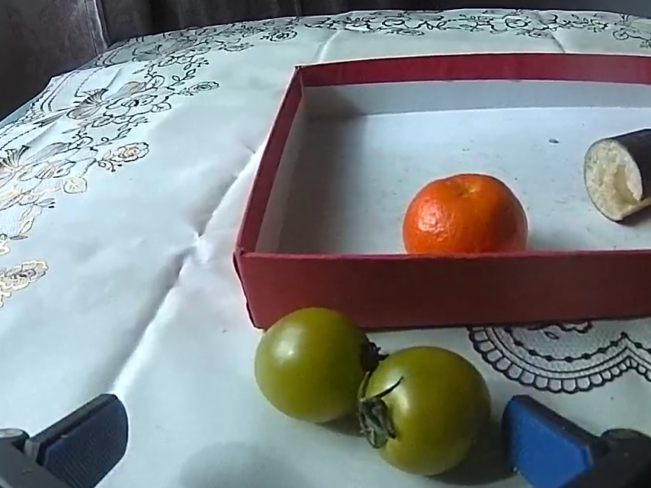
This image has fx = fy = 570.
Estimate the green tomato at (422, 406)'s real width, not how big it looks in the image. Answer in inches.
1.3
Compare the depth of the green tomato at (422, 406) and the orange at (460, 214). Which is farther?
orange
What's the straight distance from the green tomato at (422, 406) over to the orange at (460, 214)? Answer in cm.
7.4
